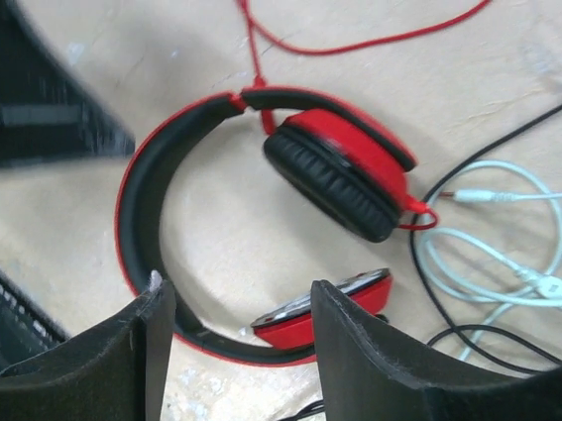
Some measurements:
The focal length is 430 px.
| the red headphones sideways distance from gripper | 4.6 centimeters to the right. |
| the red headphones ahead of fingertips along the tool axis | 8.9 centimeters. |
